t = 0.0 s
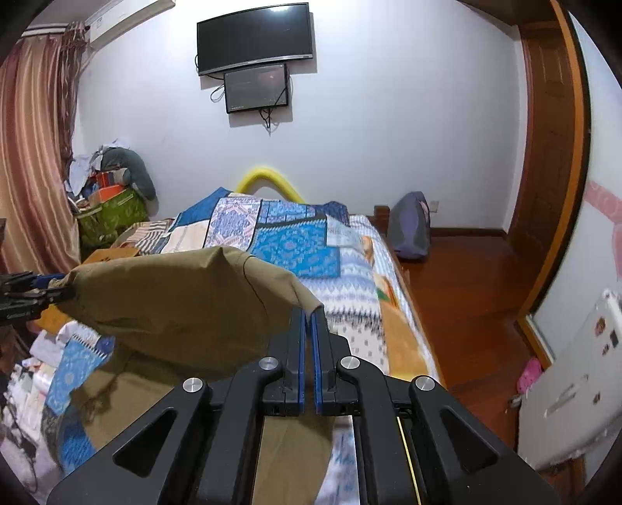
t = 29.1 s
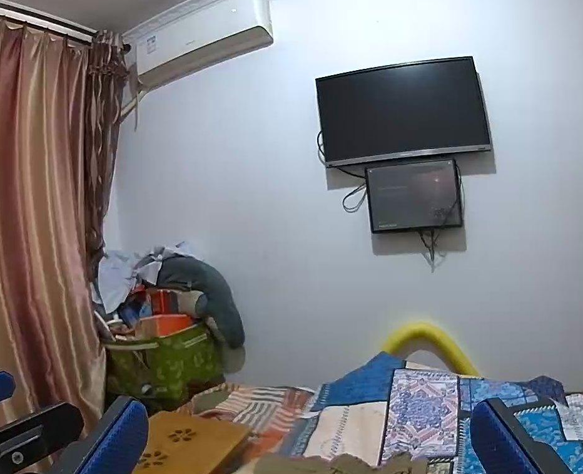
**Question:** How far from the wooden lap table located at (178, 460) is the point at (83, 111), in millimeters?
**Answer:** 2045 mm.

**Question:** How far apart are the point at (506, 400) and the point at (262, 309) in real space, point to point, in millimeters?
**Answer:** 1357 mm.

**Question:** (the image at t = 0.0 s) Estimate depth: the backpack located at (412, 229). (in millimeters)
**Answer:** 1422 mm.

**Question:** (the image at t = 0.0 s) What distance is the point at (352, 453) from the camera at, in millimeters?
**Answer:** 224 mm.

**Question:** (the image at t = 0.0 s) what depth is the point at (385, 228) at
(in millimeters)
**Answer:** 1042 mm.

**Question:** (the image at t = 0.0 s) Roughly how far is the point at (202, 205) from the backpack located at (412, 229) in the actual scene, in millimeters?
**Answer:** 1223 mm.

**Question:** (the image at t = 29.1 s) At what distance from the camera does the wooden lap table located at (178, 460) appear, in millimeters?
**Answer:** 789 mm.

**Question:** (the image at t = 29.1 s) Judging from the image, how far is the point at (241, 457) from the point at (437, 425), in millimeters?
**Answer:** 534 mm.

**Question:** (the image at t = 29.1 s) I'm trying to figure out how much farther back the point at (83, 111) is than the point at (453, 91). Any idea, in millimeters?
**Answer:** 524 mm.

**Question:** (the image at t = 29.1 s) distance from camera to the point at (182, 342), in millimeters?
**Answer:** 1707 mm.

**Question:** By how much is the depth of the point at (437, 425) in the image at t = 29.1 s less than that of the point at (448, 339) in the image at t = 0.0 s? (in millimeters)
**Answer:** 232 mm.

